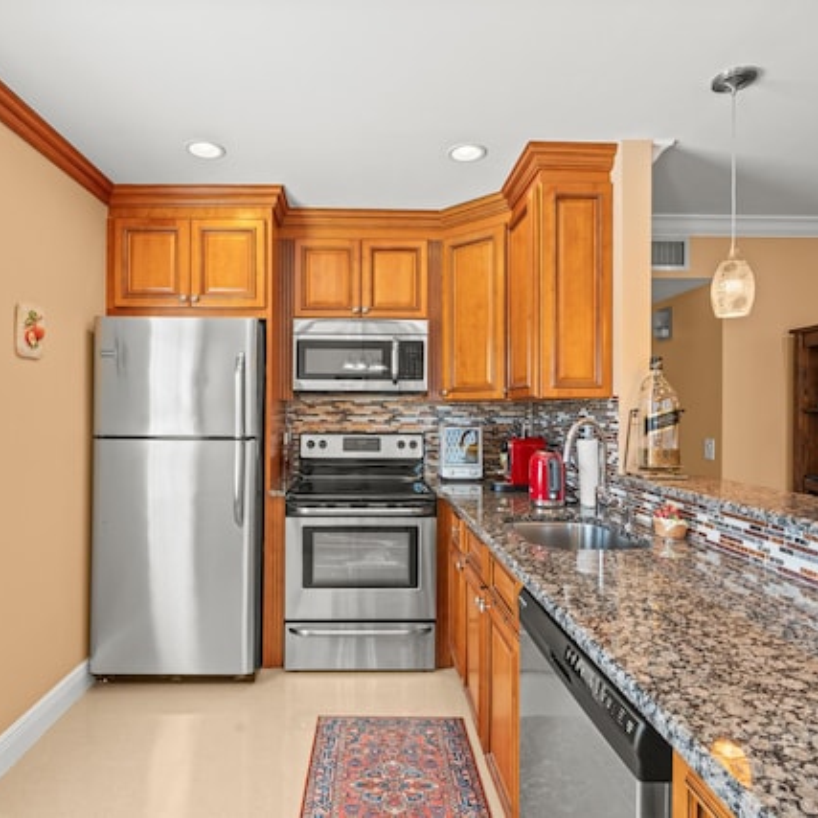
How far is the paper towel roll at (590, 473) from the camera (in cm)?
259.6
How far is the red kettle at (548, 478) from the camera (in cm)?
267.4
